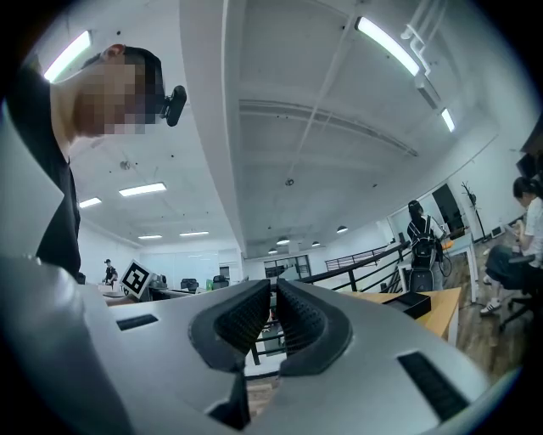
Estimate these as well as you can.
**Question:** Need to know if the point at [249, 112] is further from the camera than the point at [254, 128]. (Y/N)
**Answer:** N

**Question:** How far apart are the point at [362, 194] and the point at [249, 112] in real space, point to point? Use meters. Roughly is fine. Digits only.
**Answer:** 5.6

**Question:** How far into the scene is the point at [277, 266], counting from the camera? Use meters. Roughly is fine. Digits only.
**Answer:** 7.5

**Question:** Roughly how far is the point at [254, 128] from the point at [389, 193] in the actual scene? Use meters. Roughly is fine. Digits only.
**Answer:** 5.8

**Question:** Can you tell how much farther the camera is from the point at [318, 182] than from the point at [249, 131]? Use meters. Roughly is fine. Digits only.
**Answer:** 1.8

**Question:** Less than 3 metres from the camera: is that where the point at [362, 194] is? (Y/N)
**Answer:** N

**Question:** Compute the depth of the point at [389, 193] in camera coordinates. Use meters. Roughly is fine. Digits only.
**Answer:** 4.4

